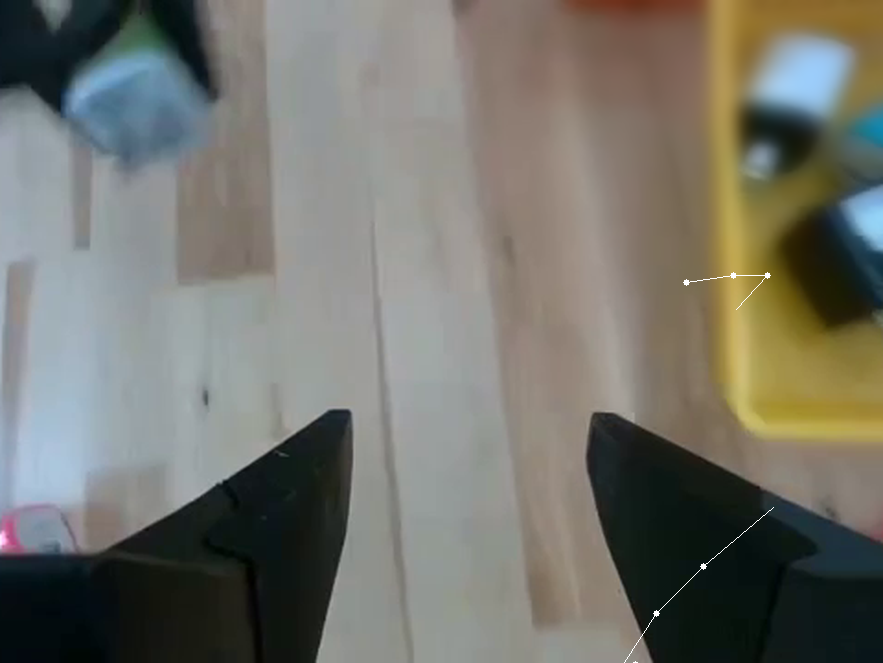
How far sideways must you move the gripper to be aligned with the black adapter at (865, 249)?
12.5 cm to the right.
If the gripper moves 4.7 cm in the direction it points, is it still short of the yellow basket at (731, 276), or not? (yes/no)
Yes.
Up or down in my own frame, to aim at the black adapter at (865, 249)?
Up.
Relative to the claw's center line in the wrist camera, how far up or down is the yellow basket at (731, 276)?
1.2 cm up.
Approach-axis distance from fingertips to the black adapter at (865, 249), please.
Around 8.1 cm.
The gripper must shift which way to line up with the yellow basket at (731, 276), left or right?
Right.
